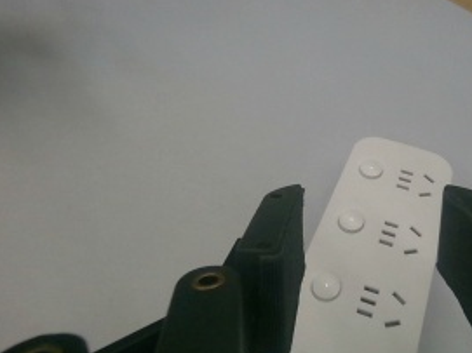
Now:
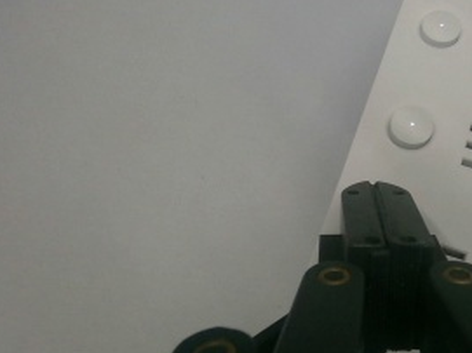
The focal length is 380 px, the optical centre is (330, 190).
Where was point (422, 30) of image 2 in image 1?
[360, 169]
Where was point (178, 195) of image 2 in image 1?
[205, 261]
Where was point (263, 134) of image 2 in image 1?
hidden
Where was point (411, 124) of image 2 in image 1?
[351, 219]
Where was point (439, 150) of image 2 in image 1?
[367, 234]
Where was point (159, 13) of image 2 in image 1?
[201, 149]
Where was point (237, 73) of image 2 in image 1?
[249, 188]
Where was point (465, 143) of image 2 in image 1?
[382, 231]
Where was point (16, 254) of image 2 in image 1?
[93, 293]
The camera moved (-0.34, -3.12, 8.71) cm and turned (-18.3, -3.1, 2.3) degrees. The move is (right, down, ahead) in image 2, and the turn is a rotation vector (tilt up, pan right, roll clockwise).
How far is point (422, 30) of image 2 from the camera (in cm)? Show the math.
Match in image 1: (360, 169)
Lens distortion: small
Corrected for the turn = (360, 169) rotated by (18.3, 3.1, -2.3) degrees = (380, 38)
Parallax in x = 380 − 422 = -42 px
Pixels from centre = 380 − 330 = 50 px
Depth = (focal length × move right − pixels from centre × move ahead) ÷ parallax = (380 × (-0.34) − 50 × 8.71) ÷ (-42) = (-129.2 − 435.5) ÷ (-42) = -564.7 ÷ (-42) = 13.4 cm
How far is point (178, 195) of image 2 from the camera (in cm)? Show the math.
Match in image 1: (205, 261)
Lens distortion: small
Corrected for the turn = (205, 261) rotated by (18.3, 3.1, -2.3) degrees = (229, 143)
Parallax in y = 143 − 195 = -52 px
Pixels from centre = 143 − 190 = -47 px
Depth = (focal length × move down − pixels from centre × move ahead) ÷ parallax = (380 × (-3.12) − (-47) × 8.71) ÷ (-52) = (-1185.6 − (-409.37)) ÷ (-52) = -776.23 ÷ (-52) = 14.9 cm
